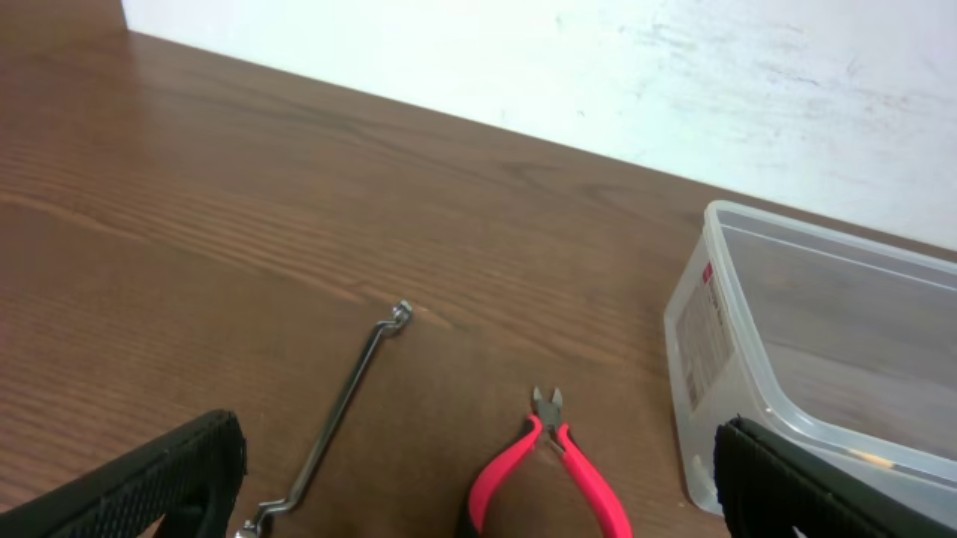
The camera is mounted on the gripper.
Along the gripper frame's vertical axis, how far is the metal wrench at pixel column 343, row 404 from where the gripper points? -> 114 mm down
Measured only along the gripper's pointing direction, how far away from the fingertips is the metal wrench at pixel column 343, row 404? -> 139 mm
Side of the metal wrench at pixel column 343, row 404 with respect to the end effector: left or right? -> left
